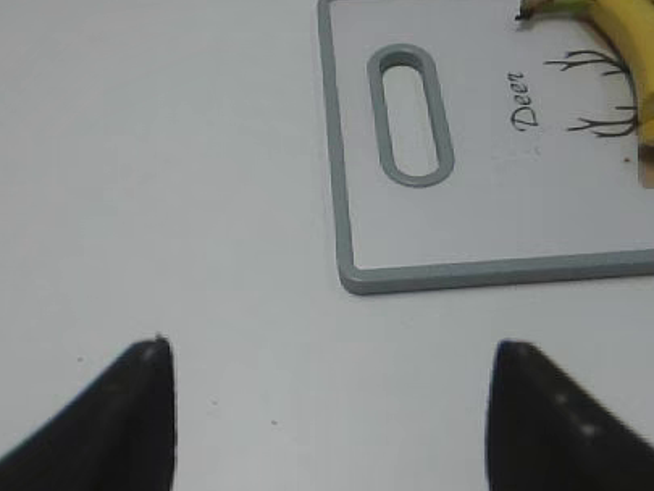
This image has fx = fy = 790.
estimated depth of the point at (356, 267): 15.7 in
shallower of the board near (519, 215) and the point at (323, 436): The point at (323, 436)
depth of the point at (36, 233): 16.8 in
sensor-to-point at (68, 267) distance: 16.2 in
